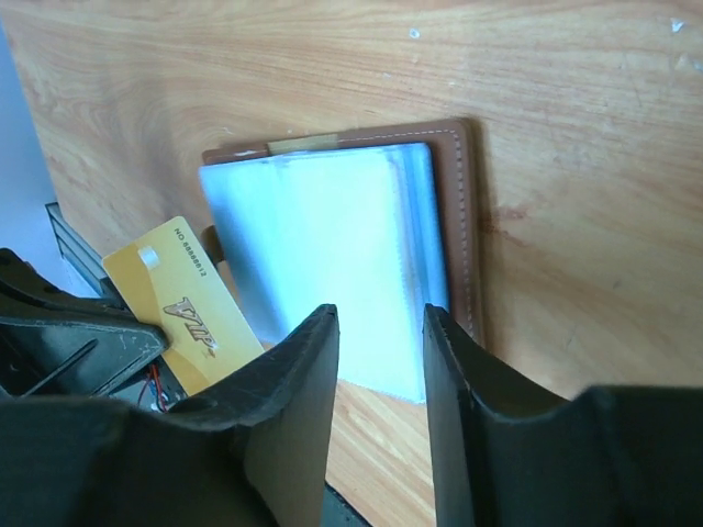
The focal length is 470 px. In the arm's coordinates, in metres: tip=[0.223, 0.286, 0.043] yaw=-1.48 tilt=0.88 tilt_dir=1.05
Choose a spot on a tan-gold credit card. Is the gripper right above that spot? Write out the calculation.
Tan-gold credit card: pixel (159, 269)
Where the gripper would land: (401, 297)
Gap right in the image: about -0.120 m
Gap up in the image: about -0.015 m (measured parallel to the ground, though from here the point appears above the landing spot)
Image right, in the arm's axes = (cos(yaw), sin(yaw)) = (cos(-1.48), sin(-1.48)) = (0.091, -0.996)
Image up, in the arm's axes = (-sin(yaw), cos(yaw)) = (0.996, 0.091)
Move = gap right * image right + gap up * image up = -0.120 * (0.091, -0.996) + (-0.015) * (0.996, 0.091) = (-0.026, 0.118) m
Target = tip + move = (0.223, 0.286) + (-0.026, 0.118) = (0.197, 0.404) m
Length of the move = sqrt((-0.026)^2 + 0.118^2) = 0.121 m
Lined up (within 0.02 m)? 0.121 >= 0.02, so no
